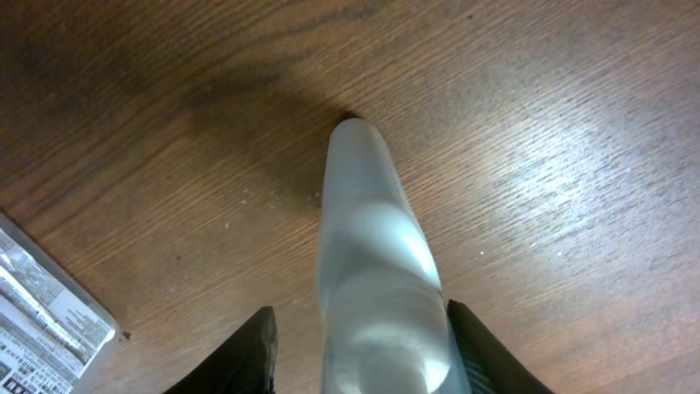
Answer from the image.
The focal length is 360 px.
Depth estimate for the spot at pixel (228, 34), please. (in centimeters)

15.0 cm

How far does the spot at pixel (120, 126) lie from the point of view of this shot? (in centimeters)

16.4 cm

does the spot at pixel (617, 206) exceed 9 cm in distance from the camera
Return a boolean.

True

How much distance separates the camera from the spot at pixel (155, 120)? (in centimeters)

16.3 cm

